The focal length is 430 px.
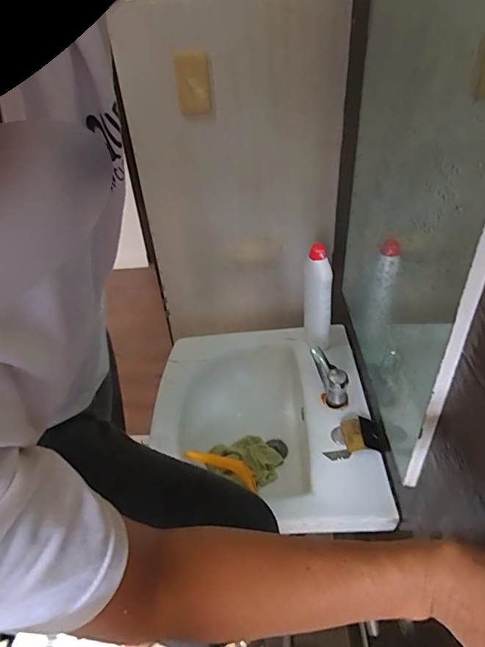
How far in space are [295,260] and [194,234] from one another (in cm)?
27.4

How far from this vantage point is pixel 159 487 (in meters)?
0.447

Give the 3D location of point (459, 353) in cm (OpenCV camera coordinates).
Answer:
(22.7, 3.1, 45.0)

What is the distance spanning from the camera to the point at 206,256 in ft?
3.765

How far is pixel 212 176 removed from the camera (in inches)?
40.94

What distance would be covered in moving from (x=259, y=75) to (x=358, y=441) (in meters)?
0.741

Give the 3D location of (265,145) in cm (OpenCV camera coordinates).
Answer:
(5.1, -39.5, 95.2)

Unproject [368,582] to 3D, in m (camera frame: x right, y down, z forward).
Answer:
(0.086, 0.176, 0.292)

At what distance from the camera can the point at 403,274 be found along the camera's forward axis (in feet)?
3.038

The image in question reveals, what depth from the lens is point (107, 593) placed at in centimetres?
24.6

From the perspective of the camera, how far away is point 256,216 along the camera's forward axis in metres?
1.063

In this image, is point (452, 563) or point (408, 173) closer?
point (452, 563)

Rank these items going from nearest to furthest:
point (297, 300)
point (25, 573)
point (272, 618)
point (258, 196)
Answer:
1. point (25, 573)
2. point (272, 618)
3. point (258, 196)
4. point (297, 300)

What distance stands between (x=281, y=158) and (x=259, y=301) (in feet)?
1.247

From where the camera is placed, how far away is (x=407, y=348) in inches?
39.14

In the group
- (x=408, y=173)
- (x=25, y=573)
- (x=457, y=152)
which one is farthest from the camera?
(x=408, y=173)

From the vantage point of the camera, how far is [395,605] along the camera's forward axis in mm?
296

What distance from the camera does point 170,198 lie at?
3.570 feet

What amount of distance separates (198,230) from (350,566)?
93.7cm

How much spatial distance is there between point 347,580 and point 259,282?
0.906m

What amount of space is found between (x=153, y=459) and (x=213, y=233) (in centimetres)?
74.9

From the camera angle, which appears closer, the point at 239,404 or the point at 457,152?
the point at 457,152

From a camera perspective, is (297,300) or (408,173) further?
(297,300)
